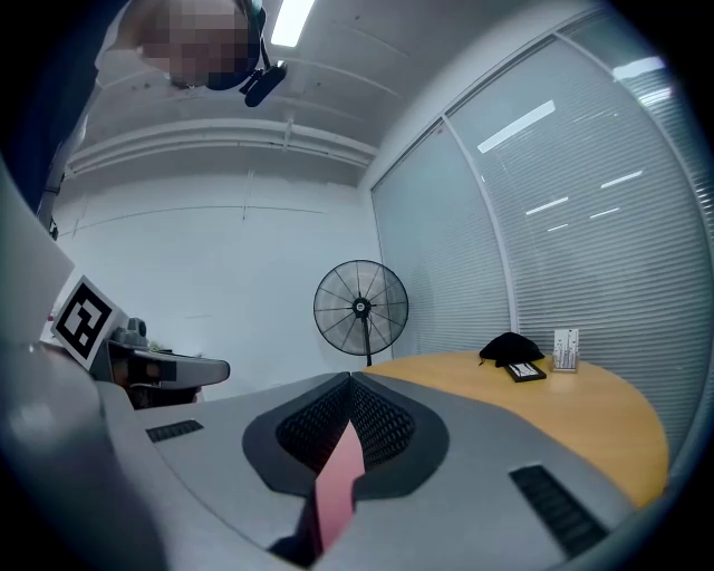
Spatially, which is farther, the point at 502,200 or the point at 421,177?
the point at 421,177

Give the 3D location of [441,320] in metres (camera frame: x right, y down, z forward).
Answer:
(0.583, 0.191, 1.081)

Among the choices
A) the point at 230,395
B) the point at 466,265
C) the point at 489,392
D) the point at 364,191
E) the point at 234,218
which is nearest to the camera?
the point at 489,392

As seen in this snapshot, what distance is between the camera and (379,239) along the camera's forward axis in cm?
162.1

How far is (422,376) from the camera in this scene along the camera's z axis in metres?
0.590

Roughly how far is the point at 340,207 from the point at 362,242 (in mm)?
464

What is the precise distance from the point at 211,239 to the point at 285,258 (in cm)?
70.6

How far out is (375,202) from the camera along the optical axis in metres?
1.630

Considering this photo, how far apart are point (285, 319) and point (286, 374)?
479 mm

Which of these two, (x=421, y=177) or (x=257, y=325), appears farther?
(x=257, y=325)

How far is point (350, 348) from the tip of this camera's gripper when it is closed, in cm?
123.3

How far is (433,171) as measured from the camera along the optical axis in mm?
999

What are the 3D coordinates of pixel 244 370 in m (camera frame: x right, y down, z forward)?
(-0.929, 0.650, 1.185)

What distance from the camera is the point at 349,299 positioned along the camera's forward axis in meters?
1.335

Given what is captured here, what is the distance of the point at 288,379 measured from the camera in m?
1.321

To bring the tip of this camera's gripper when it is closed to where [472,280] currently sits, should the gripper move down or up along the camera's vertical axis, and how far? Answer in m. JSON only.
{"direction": "up", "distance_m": 0.126}

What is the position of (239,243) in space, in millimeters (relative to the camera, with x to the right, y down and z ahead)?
(-1041, -439, 1296)

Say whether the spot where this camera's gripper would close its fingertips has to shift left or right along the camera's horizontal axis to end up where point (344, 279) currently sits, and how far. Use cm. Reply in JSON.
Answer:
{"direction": "left", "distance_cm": 8.9}

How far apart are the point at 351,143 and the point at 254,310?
1.834 meters

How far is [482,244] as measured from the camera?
31.44 inches

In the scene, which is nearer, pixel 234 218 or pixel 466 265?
pixel 466 265

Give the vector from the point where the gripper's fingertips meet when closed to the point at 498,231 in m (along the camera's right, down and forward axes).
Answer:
(0.750, -0.376, 0.596)

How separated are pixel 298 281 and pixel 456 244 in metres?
1.286

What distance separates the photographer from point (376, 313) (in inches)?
51.85

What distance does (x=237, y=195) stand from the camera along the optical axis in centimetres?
131.5

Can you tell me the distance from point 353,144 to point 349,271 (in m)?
1.325

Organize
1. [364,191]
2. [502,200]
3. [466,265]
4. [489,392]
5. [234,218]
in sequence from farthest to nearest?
[364,191], [234,218], [466,265], [502,200], [489,392]
